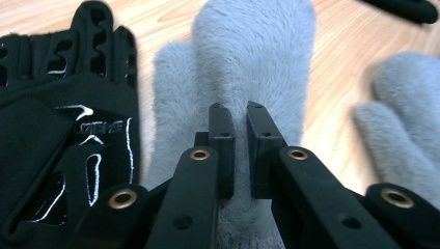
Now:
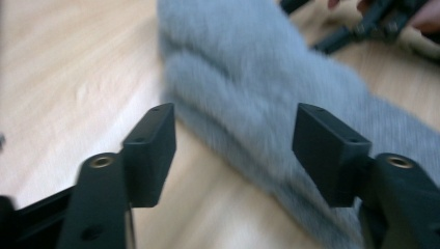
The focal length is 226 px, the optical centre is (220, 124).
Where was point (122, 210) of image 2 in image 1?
on the gripper
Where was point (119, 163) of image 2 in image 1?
on the gripper
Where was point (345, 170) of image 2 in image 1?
on the gripper
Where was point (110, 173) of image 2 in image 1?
on the gripper
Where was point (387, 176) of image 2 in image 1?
on the gripper
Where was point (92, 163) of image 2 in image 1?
on the gripper
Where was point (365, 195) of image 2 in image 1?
on the gripper
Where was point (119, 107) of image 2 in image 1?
hidden
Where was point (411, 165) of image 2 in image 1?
on the gripper
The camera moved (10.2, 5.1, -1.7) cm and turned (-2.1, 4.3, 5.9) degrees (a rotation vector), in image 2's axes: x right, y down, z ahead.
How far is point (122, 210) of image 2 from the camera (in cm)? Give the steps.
In image 1: it moves with the camera, so can't triangulate
Depth ≈ 5.4 cm
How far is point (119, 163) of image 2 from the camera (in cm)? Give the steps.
In image 1: it moves with the camera, so can't triangulate
Depth ≈ 7.1 cm
